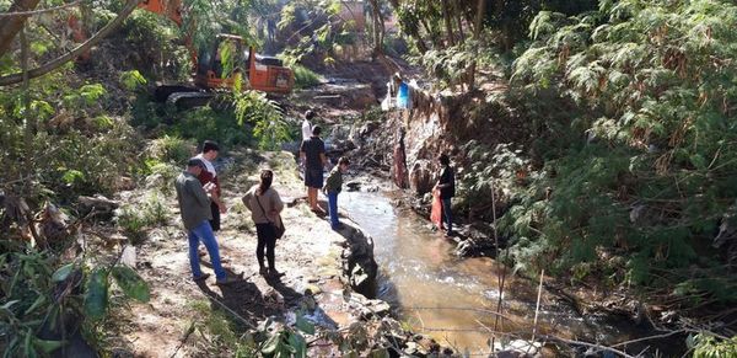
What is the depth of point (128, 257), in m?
5.953
